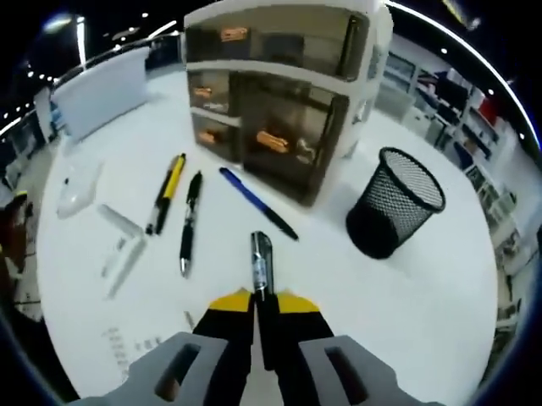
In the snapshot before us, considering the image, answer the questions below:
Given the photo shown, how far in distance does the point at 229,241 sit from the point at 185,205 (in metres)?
0.075

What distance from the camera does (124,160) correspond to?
0.259 metres

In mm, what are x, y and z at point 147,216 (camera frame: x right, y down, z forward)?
(-148, 8, 188)

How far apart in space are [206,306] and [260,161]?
0.551 ft

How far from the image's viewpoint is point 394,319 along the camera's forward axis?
0.130 metres

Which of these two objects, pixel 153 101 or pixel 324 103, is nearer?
pixel 324 103

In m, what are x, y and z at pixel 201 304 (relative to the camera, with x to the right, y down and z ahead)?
(-0.059, 0.085, 0.137)

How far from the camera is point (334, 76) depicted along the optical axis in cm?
9.8

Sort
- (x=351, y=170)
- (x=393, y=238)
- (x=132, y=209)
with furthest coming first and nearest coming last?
(x=351, y=170)
(x=132, y=209)
(x=393, y=238)

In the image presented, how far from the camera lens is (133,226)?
0.549 ft

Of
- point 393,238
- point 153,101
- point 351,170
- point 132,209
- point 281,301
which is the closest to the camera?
point 281,301

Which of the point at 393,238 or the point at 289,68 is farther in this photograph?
the point at 393,238

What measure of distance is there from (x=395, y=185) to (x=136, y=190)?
12.38 inches

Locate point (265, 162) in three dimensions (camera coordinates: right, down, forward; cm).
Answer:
(-0.2, -5.5, 20.5)

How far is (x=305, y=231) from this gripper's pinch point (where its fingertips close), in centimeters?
8.1

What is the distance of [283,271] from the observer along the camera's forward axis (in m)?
0.166

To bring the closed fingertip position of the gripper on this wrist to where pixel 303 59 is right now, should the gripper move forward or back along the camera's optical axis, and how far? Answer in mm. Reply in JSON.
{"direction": "back", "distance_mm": 27}

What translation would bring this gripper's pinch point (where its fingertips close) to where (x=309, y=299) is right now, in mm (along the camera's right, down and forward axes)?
(28, 29, 21)

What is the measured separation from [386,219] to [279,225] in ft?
0.373

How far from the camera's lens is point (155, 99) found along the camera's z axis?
0.520 m

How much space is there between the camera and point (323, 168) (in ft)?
0.530

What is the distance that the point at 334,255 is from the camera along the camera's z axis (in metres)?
0.180

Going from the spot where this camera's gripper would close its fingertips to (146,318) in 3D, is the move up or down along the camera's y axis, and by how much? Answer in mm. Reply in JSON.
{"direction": "down", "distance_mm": 46}

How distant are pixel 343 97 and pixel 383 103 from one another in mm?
1755

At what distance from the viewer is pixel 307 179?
0.594ft

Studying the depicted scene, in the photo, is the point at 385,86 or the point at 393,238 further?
the point at 385,86

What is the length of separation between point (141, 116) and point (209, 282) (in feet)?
1.843
